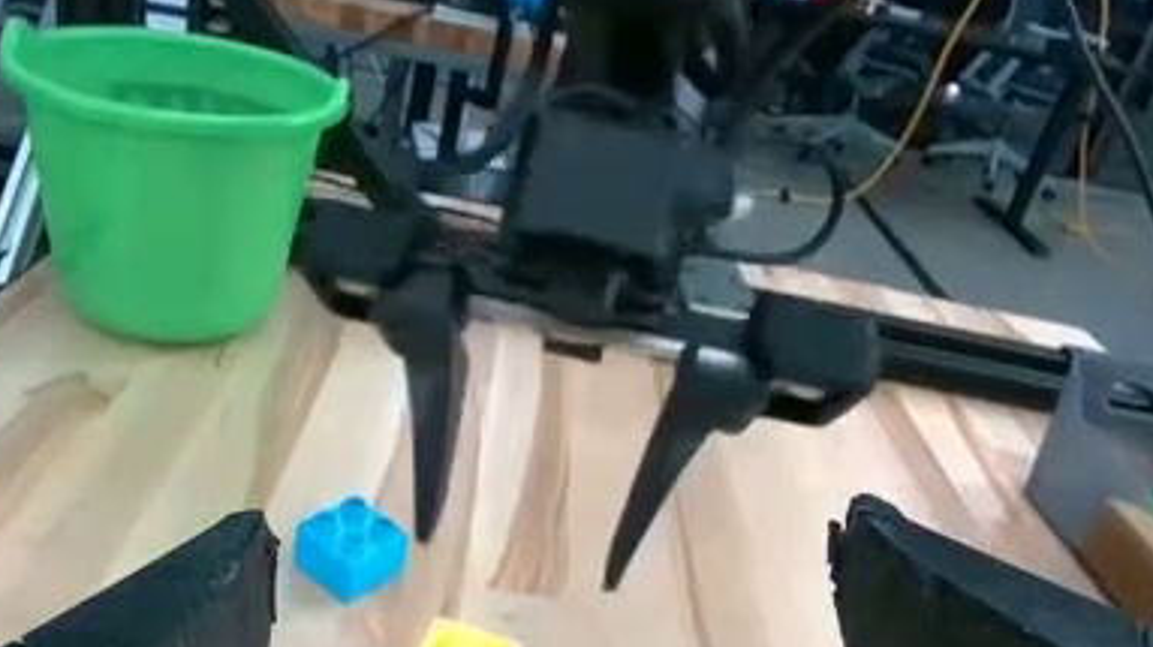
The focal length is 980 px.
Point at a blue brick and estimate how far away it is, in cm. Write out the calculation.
Position in the image: (353, 543)
Edges: (310, 516), (390, 580)
Size in pixels = √((390 − 310)² + (580 − 516)²) = 102 px
Physical size ≈ 4.0 cm
Depth = focal length × physical size ÷ size in pixels = 980 × 4.0 ÷ 102 = 38.4 cm
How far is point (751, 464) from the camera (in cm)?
52.3
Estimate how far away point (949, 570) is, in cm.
8.6
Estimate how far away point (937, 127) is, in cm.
451.2
